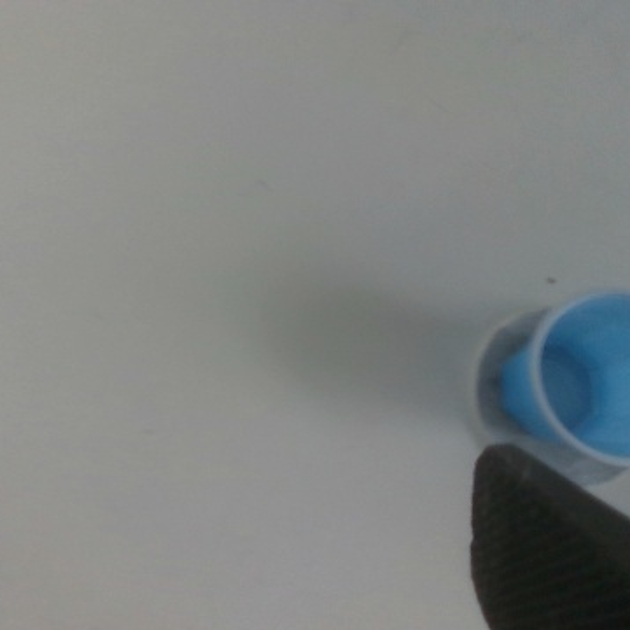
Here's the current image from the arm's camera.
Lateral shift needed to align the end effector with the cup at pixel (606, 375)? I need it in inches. It comes to 7.5 in to the right.
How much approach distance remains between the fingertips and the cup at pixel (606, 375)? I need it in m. 0.255 m more.
